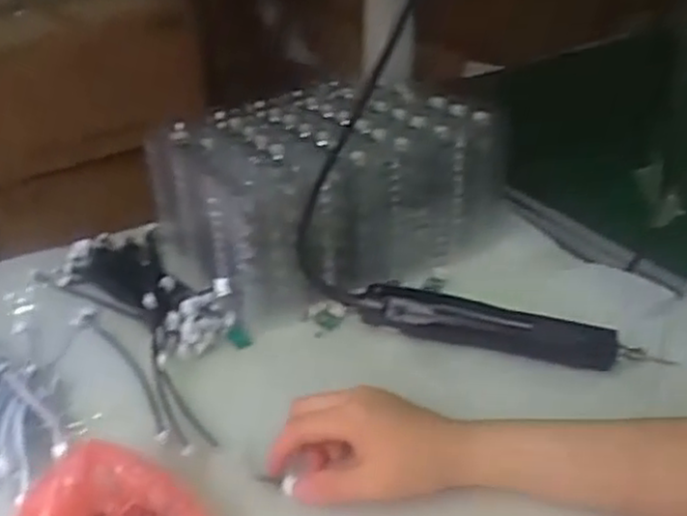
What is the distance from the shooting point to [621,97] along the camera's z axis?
1.211 metres

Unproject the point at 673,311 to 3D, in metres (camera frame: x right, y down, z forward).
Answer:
(0.273, 0.048, 0.661)

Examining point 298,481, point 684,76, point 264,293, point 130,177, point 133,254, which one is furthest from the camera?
point 130,177

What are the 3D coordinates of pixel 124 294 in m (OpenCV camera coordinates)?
(-0.208, 0.034, 0.676)

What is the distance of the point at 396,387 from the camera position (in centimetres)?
60.2

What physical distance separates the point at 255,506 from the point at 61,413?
17.4 centimetres

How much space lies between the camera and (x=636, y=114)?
1.203 metres

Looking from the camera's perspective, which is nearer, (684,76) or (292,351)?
(292,351)

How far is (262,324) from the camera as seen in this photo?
2.114ft

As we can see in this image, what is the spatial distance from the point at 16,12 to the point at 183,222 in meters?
1.131

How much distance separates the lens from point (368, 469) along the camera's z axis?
467 mm

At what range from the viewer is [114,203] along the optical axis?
5.598ft

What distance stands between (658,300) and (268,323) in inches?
13.20

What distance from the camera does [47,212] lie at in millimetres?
1677

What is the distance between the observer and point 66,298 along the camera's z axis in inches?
26.35

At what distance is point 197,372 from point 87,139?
109.8 cm

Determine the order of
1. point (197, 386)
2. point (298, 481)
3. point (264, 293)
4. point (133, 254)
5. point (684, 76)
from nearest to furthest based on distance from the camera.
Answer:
point (298, 481), point (197, 386), point (264, 293), point (133, 254), point (684, 76)

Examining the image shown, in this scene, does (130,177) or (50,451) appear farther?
(130,177)

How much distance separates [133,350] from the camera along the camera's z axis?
2.012 ft

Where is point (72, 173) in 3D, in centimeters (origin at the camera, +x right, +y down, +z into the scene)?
(-61.3, -19.1, 163.2)

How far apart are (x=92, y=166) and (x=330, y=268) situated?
1.126 metres

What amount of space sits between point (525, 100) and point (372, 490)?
831mm

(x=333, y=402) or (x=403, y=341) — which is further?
(x=403, y=341)
